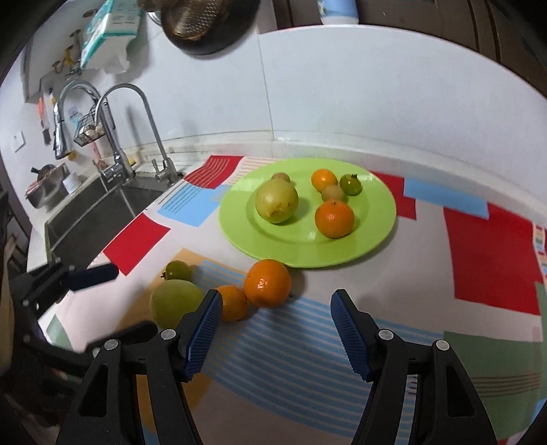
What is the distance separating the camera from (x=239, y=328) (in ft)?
0.540

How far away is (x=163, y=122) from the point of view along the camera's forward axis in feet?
1.464

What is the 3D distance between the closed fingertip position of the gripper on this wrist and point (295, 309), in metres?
0.052

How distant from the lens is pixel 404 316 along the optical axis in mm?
147

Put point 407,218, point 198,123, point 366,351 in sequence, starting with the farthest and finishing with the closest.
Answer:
point 198,123
point 407,218
point 366,351

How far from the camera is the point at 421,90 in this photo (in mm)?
187

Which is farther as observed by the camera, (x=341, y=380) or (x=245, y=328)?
(x=245, y=328)

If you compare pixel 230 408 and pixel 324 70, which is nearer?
pixel 230 408

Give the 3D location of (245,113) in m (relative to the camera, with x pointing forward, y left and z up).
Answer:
(0.347, 0.058, 0.229)

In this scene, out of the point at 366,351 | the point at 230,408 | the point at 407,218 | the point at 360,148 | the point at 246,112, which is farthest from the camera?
the point at 246,112

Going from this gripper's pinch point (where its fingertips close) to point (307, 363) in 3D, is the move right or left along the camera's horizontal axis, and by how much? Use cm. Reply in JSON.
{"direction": "right", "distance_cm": 2.2}

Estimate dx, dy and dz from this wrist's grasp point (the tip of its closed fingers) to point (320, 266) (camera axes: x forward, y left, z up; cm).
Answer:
(5.2, -3.7, 0.9)

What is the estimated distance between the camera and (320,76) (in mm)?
246

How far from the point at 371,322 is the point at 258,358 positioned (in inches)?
3.94

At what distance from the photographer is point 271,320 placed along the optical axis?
0.546ft

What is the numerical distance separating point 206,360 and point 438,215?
0.319 m

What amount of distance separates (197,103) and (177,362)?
1.545 ft

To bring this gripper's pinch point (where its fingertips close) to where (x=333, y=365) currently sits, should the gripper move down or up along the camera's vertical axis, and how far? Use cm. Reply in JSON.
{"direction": "down", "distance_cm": 6.0}

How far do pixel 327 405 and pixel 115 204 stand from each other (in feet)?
2.000

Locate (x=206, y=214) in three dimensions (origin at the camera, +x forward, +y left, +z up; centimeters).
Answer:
(29.0, 10.1, 3.1)

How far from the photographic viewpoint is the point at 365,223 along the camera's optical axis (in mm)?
217

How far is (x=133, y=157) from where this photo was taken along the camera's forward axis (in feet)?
1.975

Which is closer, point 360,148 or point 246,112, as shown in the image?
point 360,148

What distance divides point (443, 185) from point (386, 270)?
20.0 centimetres

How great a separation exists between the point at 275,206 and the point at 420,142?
9.70 inches

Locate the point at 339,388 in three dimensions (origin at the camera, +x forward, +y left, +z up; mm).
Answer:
(117, -45, -110)

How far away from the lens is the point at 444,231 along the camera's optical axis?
20.5 centimetres
